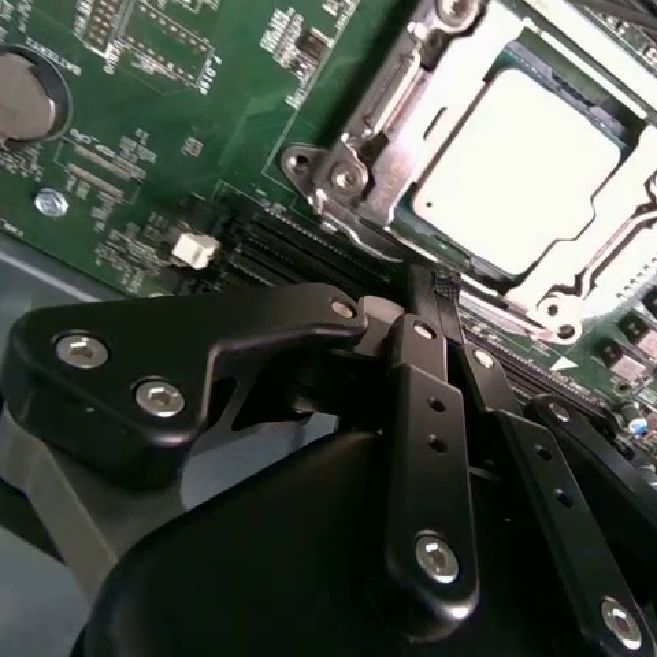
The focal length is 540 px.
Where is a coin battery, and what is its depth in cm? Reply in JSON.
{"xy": [4, 95], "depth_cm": 12.9}
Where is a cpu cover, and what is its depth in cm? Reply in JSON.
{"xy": [362, 144], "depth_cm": 13.5}
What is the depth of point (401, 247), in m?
0.152
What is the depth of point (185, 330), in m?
0.085
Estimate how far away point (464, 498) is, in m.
0.075
